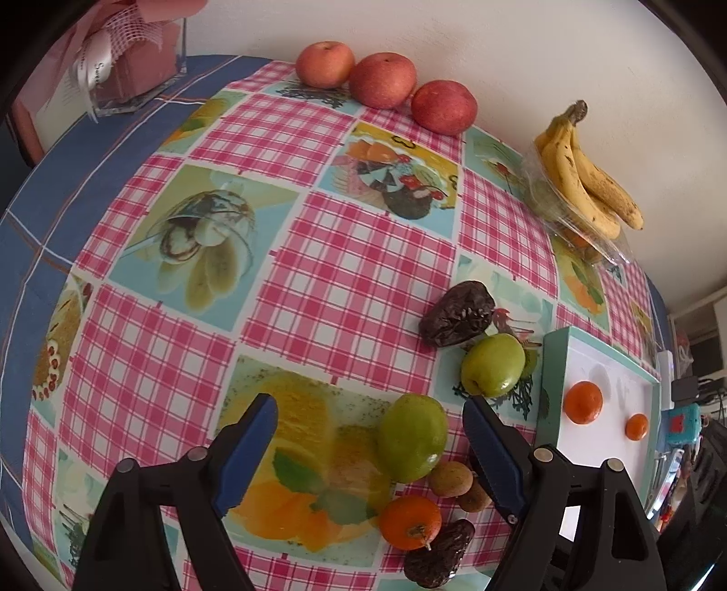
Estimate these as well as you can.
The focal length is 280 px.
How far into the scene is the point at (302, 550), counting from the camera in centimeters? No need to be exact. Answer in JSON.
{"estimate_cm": 12}
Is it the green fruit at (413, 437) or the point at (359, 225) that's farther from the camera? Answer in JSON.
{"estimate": "point at (359, 225)"}
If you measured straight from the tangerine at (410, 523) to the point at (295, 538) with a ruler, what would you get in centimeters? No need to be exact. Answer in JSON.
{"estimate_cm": 7}
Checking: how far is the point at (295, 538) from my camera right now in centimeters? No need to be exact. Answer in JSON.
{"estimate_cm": 12}
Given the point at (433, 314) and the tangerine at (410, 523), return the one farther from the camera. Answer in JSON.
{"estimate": "point at (433, 314)"}
